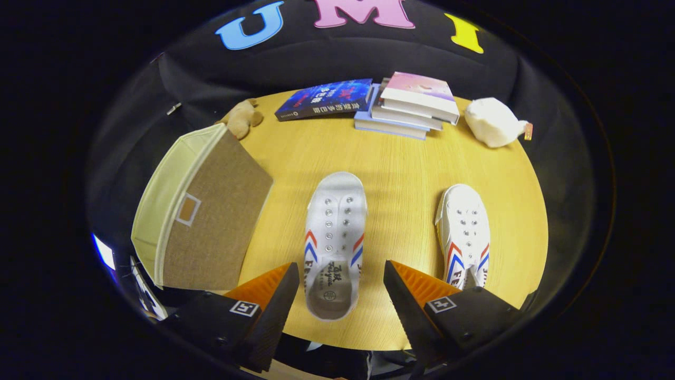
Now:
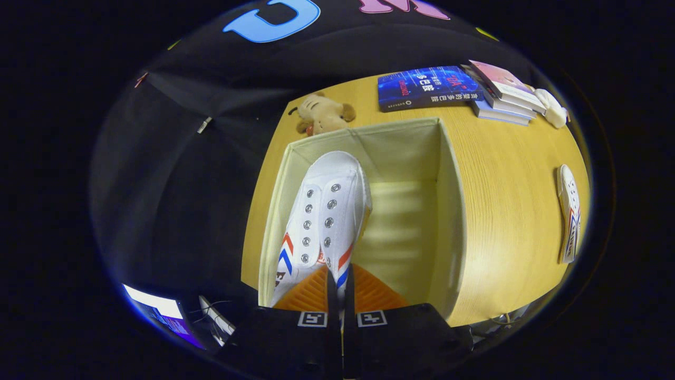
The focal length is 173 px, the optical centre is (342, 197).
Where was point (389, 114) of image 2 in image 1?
[282, 123]
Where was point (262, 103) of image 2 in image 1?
[221, 99]
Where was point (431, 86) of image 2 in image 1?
[320, 98]
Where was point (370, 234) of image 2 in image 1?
hidden
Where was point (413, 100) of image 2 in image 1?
[299, 111]
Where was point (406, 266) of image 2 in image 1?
hidden
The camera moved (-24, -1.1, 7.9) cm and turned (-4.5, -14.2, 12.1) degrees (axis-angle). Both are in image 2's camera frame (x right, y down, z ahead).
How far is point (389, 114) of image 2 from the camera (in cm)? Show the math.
Match in image 1: (282, 123)
Lens distortion: too large to triangulate
Depth: about 38.3 cm
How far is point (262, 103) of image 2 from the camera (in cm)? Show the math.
Match in image 1: (221, 99)
Lens distortion: too large to triangulate
Depth: about 69.6 cm
